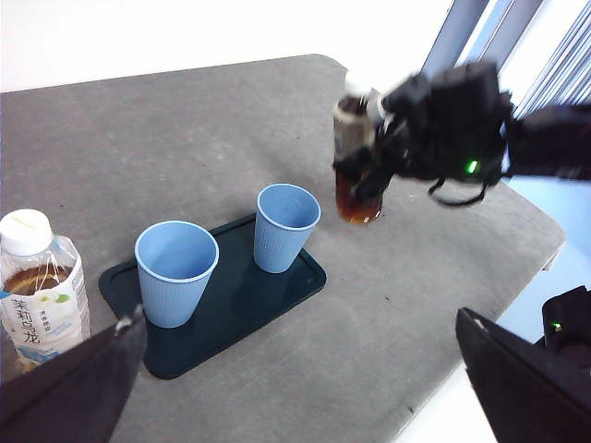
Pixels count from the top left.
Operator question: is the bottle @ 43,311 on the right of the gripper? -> no
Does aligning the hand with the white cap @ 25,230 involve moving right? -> no
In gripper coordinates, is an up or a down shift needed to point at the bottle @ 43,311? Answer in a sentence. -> To aim directly at the bottle @ 43,311, the end effector must shift, in its own frame, down.
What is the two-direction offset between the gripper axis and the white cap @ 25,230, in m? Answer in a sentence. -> The gripper should go 0.192 metres left and 0.036 metres down.
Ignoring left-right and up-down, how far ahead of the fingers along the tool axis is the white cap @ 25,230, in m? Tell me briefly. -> 0.164 metres ahead.
